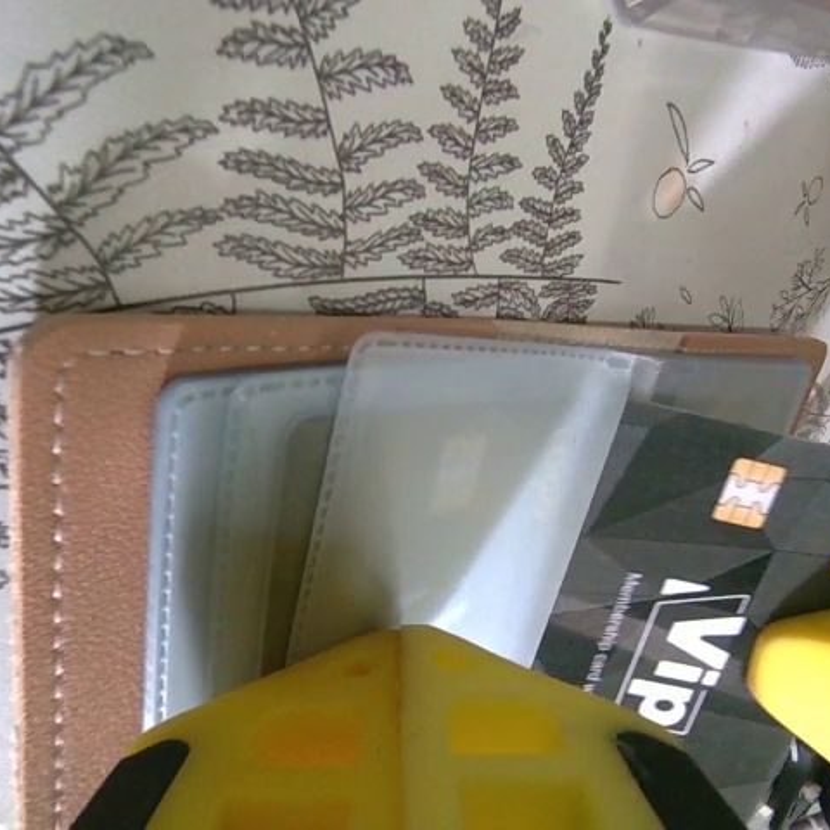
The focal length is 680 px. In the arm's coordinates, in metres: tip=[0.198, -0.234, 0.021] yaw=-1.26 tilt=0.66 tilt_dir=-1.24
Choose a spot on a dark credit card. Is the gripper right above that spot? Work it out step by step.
Dark credit card: at (728, 528)
Spot straight below the gripper: (363, 627)
Error right in the picture: about 0.061 m
Error up in the picture: about 0.004 m
Picture right, in the arm's axes = (cos(yaw), sin(yaw)) = (cos(-1.26), sin(-1.26)) = (0.306, -0.952)
Picture up, in the arm's axes = (-sin(yaw), cos(yaw)) = (0.952, 0.306)
Move = error right * picture right + error up * picture up = 0.061 * (0.306, -0.952) + 0.004 * (0.952, 0.306) = (0.022, -0.057) m
Goal = tip + move = (0.198, -0.234) + (0.022, -0.057) = (0.220, -0.291) m
Length of the move = sqrt(0.022^2 + (-0.057)^2) = 0.061 m
Lined up (within 0.02 m)? 0.061 >= 0.02, so no
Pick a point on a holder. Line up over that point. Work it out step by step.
Holder: at (80, 573)
Spot straight below the gripper: (363, 627)
Error right in the picture: about -0.035 m
Error up in the picture: about 0.028 m
Picture right, in the arm's axes = (cos(yaw), sin(yaw)) = (cos(-1.26), sin(-1.26)) = (0.306, -0.952)
Picture up, in the arm's axes = (-sin(yaw), cos(yaw)) = (0.952, 0.306)
Move = error right * picture right + error up * picture up = -0.035 * (0.306, -0.952) + 0.028 * (0.952, 0.306) = (0.016, 0.042) m
Goal = tip + move = (0.198, -0.234) + (0.016, 0.042) = (0.214, -0.192) m
Length of the move = sqrt(0.016^2 + 0.042^2) = 0.045 m
Lined up before the move (within 0.02 m)? 0.045 >= 0.02, so no
